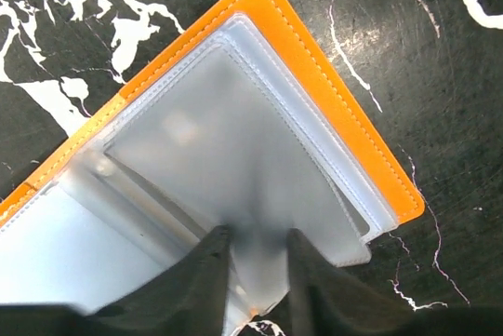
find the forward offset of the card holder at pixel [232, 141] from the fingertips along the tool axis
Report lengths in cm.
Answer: ~1.1 cm
